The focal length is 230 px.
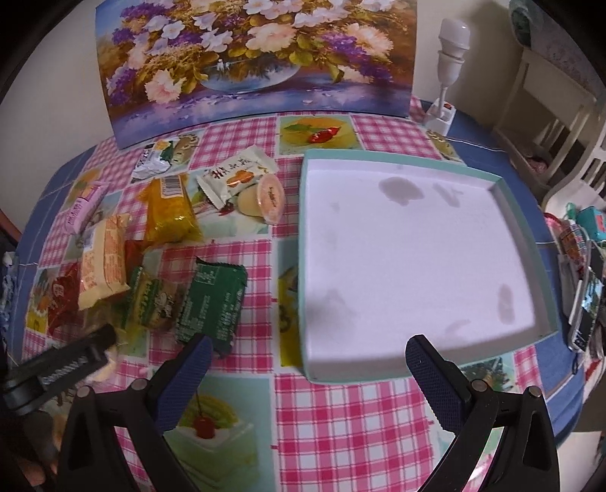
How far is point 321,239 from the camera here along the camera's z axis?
21.9cm

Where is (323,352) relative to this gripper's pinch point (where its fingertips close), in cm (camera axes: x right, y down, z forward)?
(1.2, 3.2, 4.6)

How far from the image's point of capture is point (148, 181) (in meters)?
0.27

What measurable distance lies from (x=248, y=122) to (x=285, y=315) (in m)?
0.32

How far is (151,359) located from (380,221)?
267mm

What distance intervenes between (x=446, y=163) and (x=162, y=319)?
1.191 ft

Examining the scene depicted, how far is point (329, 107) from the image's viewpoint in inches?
13.10

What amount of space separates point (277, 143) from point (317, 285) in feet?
0.72

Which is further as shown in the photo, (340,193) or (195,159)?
(195,159)

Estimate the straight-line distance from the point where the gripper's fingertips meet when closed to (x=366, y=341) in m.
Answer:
0.07

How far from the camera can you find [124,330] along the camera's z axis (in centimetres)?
17.8

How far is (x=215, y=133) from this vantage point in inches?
12.45

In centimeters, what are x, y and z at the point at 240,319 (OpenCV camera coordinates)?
(-5.7, 4.6, 19.0)

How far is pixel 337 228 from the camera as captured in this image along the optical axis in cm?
22.5

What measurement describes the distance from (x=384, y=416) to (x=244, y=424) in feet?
0.37

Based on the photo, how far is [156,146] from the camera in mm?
273

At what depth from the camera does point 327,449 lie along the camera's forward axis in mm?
137

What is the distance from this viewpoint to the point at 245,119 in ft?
1.10

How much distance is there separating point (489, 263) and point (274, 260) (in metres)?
0.24

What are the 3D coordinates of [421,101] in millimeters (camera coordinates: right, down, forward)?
(261, -376, 383)

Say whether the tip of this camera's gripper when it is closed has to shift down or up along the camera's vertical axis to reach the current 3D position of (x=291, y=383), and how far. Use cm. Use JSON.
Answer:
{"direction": "down", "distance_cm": 5.6}

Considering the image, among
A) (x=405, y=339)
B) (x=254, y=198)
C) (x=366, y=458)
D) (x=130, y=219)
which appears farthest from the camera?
(x=130, y=219)

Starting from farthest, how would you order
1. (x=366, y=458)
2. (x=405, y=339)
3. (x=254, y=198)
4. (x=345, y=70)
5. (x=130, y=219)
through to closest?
(x=345, y=70), (x=130, y=219), (x=254, y=198), (x=405, y=339), (x=366, y=458)

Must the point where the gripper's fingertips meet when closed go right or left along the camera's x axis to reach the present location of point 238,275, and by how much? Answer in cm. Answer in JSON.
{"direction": "left", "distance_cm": 5.7}

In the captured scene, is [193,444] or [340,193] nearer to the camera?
[193,444]

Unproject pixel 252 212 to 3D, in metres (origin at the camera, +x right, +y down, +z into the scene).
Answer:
(-0.054, -0.053, 0.221)

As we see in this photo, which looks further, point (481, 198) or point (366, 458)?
point (481, 198)
